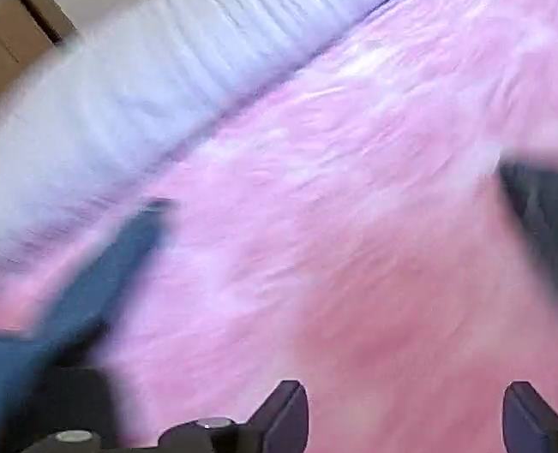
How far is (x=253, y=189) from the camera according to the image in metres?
0.546

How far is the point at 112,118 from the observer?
0.714 meters

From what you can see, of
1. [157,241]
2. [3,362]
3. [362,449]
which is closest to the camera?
[362,449]

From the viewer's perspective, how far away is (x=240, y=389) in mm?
354

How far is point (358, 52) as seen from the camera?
2.100 ft

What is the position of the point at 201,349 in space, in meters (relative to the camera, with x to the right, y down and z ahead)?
(-0.052, 0.079, 0.411)

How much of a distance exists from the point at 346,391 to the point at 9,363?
254 millimetres

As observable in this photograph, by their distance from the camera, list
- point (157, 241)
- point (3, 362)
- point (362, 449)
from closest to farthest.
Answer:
1. point (362, 449)
2. point (3, 362)
3. point (157, 241)

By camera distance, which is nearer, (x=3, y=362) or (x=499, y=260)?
(x=499, y=260)

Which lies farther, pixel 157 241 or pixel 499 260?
pixel 157 241

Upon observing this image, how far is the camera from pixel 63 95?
76.2cm

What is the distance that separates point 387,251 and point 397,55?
279 mm

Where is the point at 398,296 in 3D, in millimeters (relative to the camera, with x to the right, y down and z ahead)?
(62, 37, 329)

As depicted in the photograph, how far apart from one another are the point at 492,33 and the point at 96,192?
0.470 meters

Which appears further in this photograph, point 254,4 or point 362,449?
point 254,4

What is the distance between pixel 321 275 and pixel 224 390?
9.1cm

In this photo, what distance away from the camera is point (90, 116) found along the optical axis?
72.2 cm

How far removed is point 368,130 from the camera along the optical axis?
0.496 m

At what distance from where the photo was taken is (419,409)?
26.4 cm

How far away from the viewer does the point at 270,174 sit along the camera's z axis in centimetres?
54.6

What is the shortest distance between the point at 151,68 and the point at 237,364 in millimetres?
445

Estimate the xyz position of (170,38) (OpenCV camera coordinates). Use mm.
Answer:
(-132, -215, 715)

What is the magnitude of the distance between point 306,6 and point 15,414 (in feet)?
1.649
